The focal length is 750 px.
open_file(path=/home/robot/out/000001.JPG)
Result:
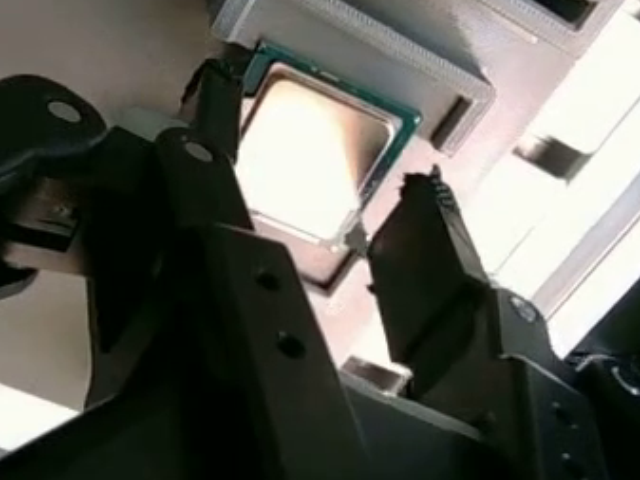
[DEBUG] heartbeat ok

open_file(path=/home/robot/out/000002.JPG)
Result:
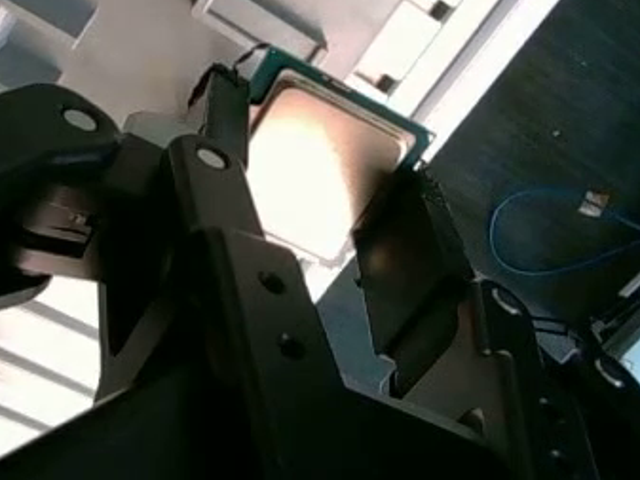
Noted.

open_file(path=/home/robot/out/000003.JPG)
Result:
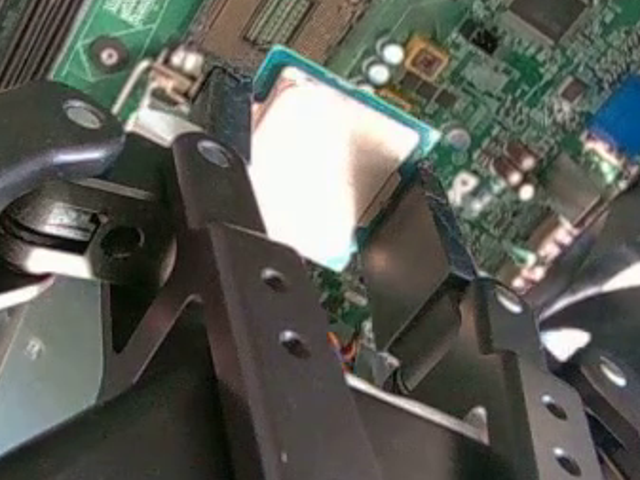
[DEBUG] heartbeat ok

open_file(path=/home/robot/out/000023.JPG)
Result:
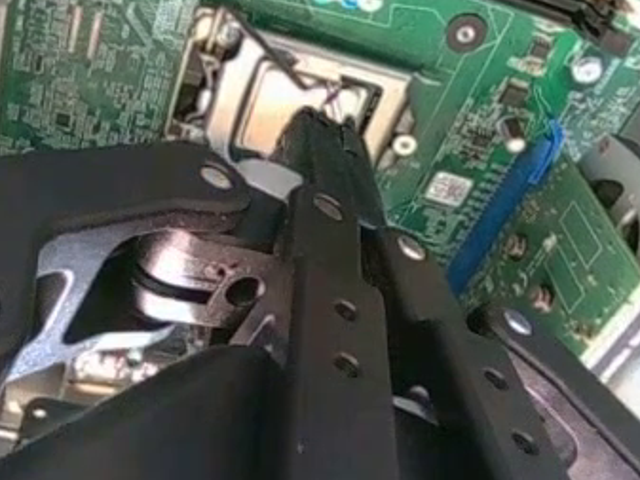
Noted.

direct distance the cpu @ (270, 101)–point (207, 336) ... 115 mm
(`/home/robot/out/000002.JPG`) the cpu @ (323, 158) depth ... 146 mm
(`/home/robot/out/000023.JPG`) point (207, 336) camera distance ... 118 mm
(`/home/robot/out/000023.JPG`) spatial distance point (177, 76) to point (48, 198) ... 136 mm
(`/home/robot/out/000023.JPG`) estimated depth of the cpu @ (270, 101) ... 218 mm
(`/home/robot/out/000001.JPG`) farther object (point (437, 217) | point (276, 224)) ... point (276, 224)
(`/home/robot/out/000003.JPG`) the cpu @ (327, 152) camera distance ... 148 mm
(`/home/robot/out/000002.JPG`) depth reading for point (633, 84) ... 1286 mm
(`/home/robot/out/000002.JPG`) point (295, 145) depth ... 144 mm
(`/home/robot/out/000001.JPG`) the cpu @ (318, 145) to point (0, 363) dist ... 109 mm
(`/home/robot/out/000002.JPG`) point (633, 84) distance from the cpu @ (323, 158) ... 1279 mm
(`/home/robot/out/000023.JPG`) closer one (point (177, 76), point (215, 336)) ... point (215, 336)
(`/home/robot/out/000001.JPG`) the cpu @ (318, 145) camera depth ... 156 mm
